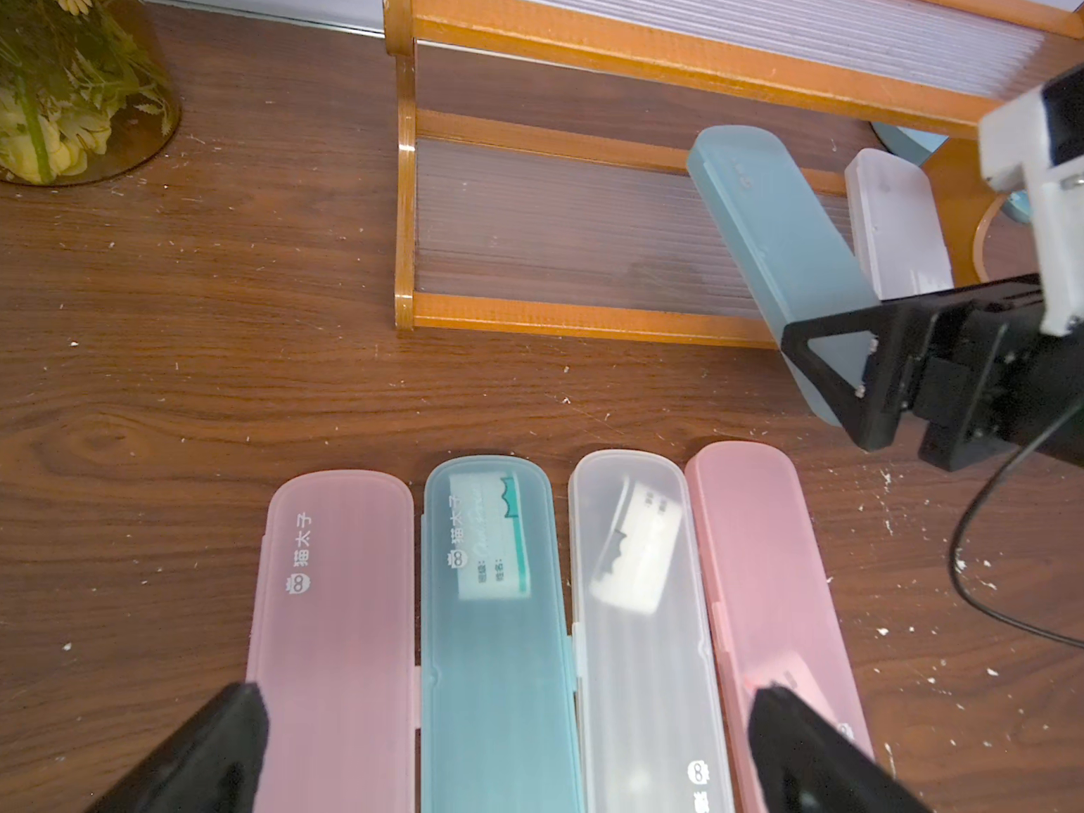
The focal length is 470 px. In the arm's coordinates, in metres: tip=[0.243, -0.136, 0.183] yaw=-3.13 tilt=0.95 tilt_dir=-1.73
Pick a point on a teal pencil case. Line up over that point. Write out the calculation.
Teal pencil case: pixel (500, 723)
Where the gripper would land: (450, 687)
Gap right in the image ≈ 0.025 m
Gap up in the image ≈ -0.014 m
Image right, in the arm's axes = (cos(yaw), sin(yaw)) = (cos(-3.13), sin(-3.13)) = (-1.000, -0.012)
Image up, in the arm's axes = (-sin(yaw), cos(yaw)) = (0.012, -1.000)
Move = gap right · image right + gap up · image up = 0.025 · (-1.000, -0.012) + (-0.014) · (0.012, -1.000) = (-0.025, 0.014) m
New position = tip + move = (0.243, -0.136) + (-0.025, 0.014) = (0.218, -0.122) m
Distance to move = √((-0.025)² + 0.014²) = 0.029 m
Lined up already (within 0.02 m)? 0.029 ≥ 0.02, so no
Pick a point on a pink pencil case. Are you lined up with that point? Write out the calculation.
Pink pencil case: pixel (331, 635)
Where the gripper would land: (450, 687)
Gap right in the image ≈ -0.058 m
Gap up in the image ≈ 0.022 m
Image right, in the arm's axes = (cos(yaw), sin(yaw)) = (cos(-3.13), sin(-3.13)) = (-1.000, -0.012)
Image up, in the arm's axes = (-sin(yaw), cos(yaw)) = (0.012, -1.000)
Move = gap right · image right + gap up · image up = -0.058 · (-1.000, -0.012) + 0.022 · (0.012, -1.000) = (0.058, -0.021) m
New position = tip + move = (0.243, -0.136) + (0.058, -0.021) = (0.301, -0.157) m
Distance to move = √(0.058² + (-0.021)²) = 0.062 m
Lined up (within 0.02 m)? 0.062 ≥ 0.02, so no
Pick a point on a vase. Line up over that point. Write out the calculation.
Vase: pixel (26, 64)
Where the gripper would land: (450, 687)
Gap right in the image ≈ -0.257 m
Gap up in the image ≈ 0.294 m
Image right, in the arm's axes = (cos(yaw), sin(yaw)) = (cos(-3.13), sin(-3.13)) = (-1.000, -0.012)
Image up, in the arm's axes = (-sin(yaw), cos(yaw)) = (0.012, -1.000)
Move = gap right · image right + gap up · image up = -0.257 · (-1.000, -0.012) + 0.294 · (0.012, -1.000) = (0.261, -0.291) m
New position = tip + move = (0.243, -0.136) + (0.261, -0.291) = (0.504, -0.427) m
Distance to move = √(0.261² + (-0.291)²) = 0.391 m
Lined up already (within 0.02 m)? 0.391 ≥ 0.02, so no
